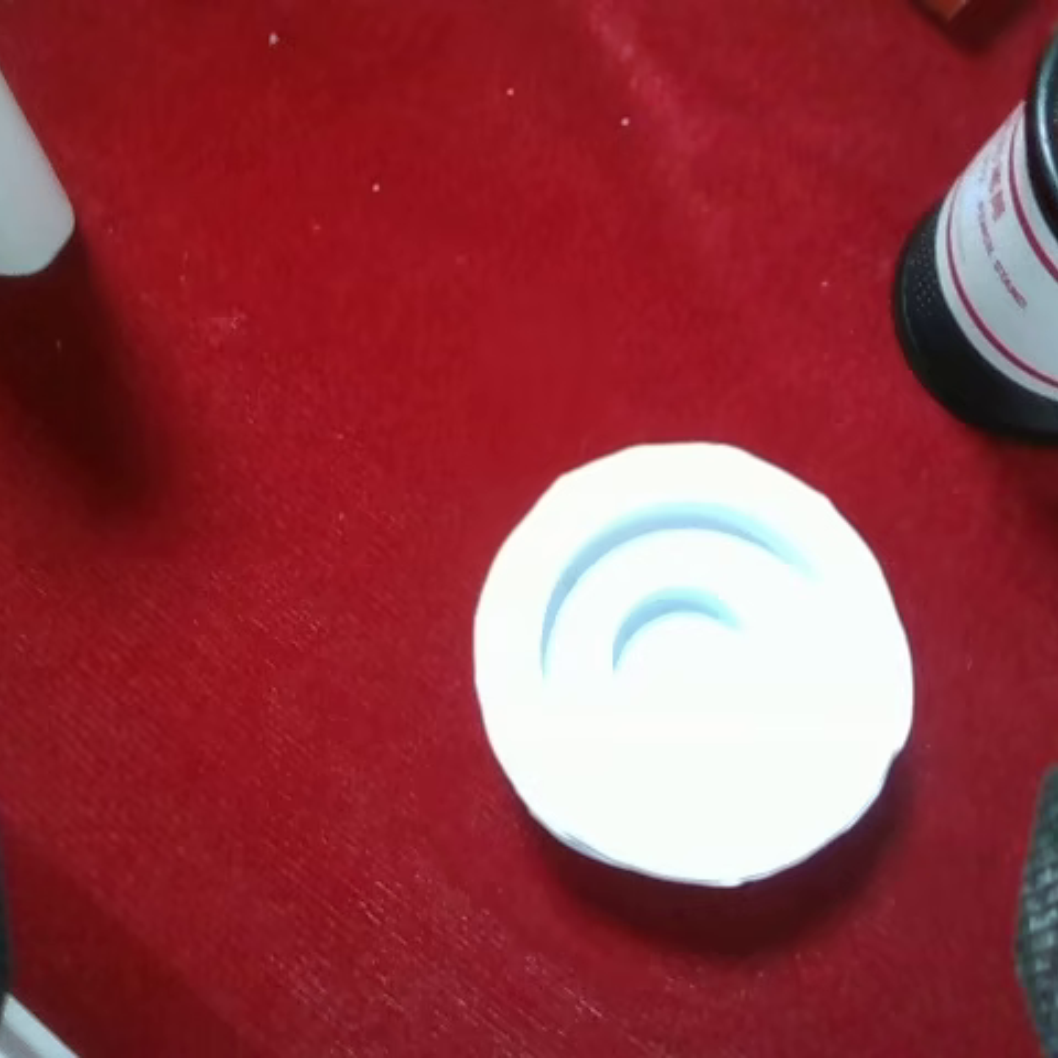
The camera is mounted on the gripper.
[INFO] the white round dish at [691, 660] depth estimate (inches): 13.1
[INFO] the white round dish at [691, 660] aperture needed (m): 0.104
